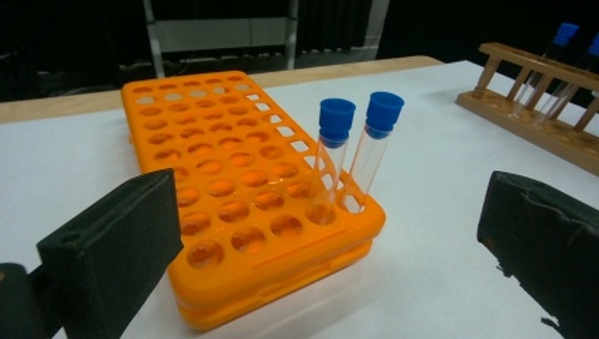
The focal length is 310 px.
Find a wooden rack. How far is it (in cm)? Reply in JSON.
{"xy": [564, 139], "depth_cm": 36.5}
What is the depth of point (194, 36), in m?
1.572
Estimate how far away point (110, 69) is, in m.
1.431
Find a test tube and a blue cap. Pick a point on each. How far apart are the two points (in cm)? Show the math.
Test tube: pixel (386, 103), depth ≈ 14.4 cm
Blue cap: pixel (338, 109), depth ≈ 14.3 cm
Gap in the image plane ≈ 2.3 cm
Depth gap = 14.4 − 14.3 = 0.1 cm
Distance = √(gap in the image plane² + depth gap²) = √(2.3² + 0.1²) = 2.3 cm
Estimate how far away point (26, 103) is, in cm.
37.0
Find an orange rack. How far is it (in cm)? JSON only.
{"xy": [212, 130], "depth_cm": 24.7}
